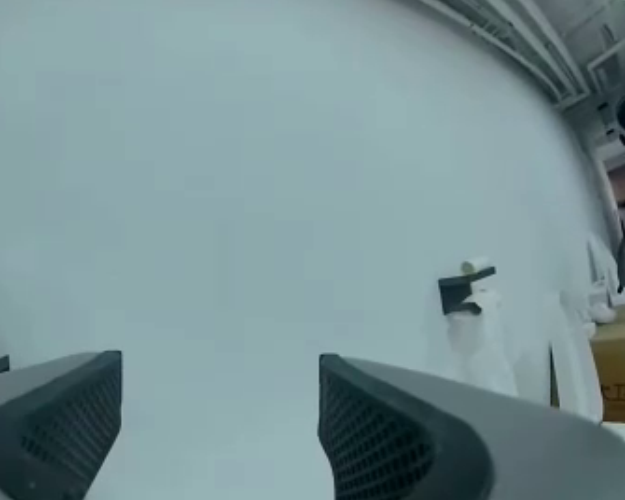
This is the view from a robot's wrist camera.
Work out how far the spot at [10, 0] is from the camera's viewpoint.
(A) 18 centimetres
(B) 28 centimetres
(B) 28 centimetres
Quick one: depth of the spot at [19, 319]?
(A) 56 centimetres
(B) 28 centimetres
(C) 14 centimetres
(D) 113 centimetres
(B) 28 centimetres
Order the spot at [338, 12] and the spot at [250, 241] by distance to the camera: which is closest?
(A) the spot at [250, 241]
(B) the spot at [338, 12]
(A) the spot at [250, 241]
Which one is deeper in the image, the spot at [435, 187] or the spot at [333, 331]?
(A) the spot at [435, 187]
(B) the spot at [333, 331]
(A) the spot at [435, 187]
What's the range from the camera to the spot at [273, 282]?
(A) 150 centimetres
(B) 106 centimetres
(C) 75 centimetres
(D) 53 centimetres
(D) 53 centimetres
Taking depth into account, what's the distance between the spot at [435, 187] and the spot at [19, 319]?
(A) 54 centimetres
(B) 105 centimetres
(B) 105 centimetres
Please give distance of the spot at [10, 0] from the spot at [273, 282].
(A) 63 centimetres
(B) 99 centimetres
(B) 99 centimetres
